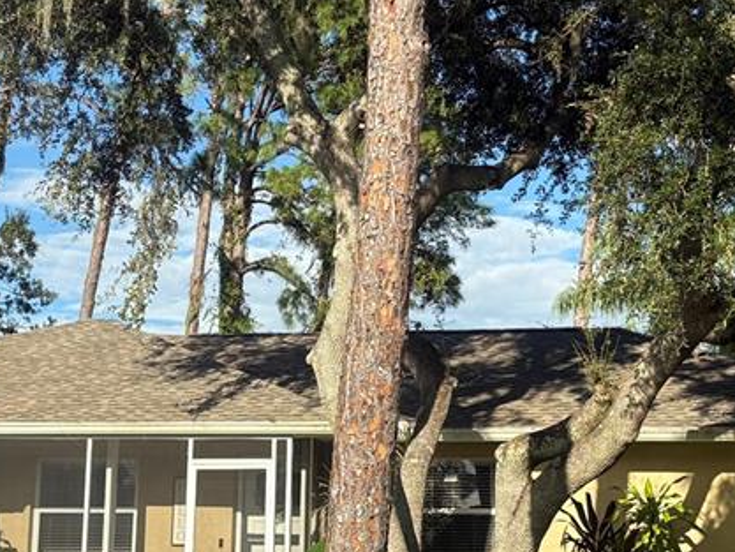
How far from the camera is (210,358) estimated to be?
782 inches

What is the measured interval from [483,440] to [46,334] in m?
7.93

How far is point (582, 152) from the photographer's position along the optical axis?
633 inches

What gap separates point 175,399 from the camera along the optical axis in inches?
690

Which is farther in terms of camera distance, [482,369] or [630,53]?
[482,369]

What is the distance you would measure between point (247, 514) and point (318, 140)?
15.7ft

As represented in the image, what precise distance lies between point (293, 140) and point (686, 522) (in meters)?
5.82

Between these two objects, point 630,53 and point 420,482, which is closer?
point 630,53

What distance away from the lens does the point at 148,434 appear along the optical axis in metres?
16.3

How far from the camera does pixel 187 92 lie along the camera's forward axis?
17700 millimetres

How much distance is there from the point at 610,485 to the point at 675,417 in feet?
3.69

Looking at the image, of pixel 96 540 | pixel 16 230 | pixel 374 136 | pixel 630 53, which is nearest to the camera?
pixel 374 136

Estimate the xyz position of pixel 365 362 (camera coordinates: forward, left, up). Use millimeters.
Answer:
(10312, 12, -601)

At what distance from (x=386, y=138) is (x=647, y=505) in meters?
6.43

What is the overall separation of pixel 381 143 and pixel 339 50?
21.0 ft

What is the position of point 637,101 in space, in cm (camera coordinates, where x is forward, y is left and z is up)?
(1155, -211, 136)

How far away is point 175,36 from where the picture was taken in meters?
16.6

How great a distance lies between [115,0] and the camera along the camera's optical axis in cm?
1556

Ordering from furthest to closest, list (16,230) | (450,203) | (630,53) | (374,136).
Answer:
(16,230) > (450,203) > (630,53) > (374,136)

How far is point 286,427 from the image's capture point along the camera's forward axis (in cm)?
1613

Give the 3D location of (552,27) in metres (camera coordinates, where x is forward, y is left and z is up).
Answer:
(15.17, -1.90, 2.55)

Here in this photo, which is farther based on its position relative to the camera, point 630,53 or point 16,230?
point 16,230

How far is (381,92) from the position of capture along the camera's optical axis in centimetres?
1055
